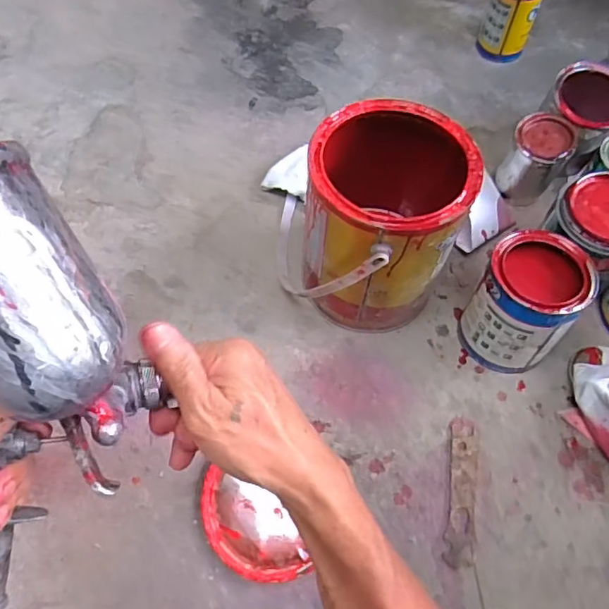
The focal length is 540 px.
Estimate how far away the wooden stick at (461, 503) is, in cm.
58.4
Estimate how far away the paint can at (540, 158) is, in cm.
70.3
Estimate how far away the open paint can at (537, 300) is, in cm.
60.1
